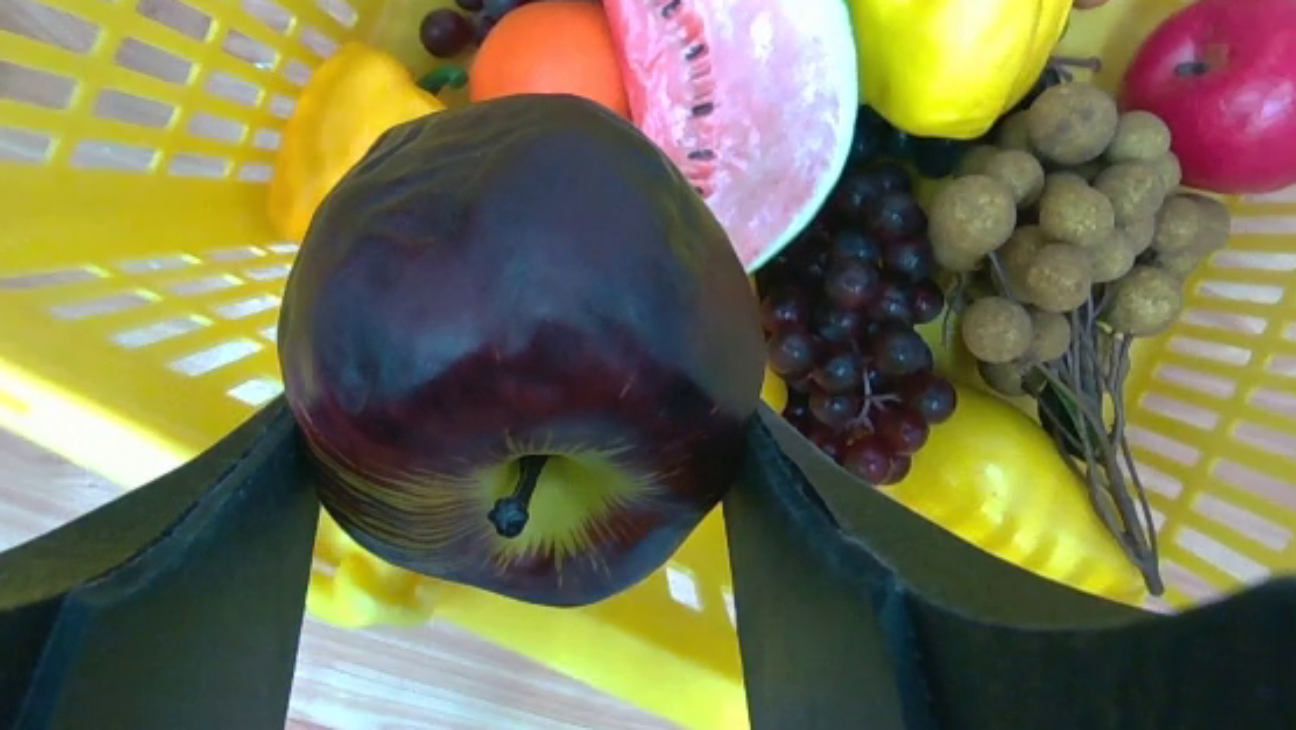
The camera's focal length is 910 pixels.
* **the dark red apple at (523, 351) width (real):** 7 centimeters
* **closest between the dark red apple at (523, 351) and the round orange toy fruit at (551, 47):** the dark red apple
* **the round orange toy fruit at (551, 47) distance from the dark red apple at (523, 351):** 25 centimeters
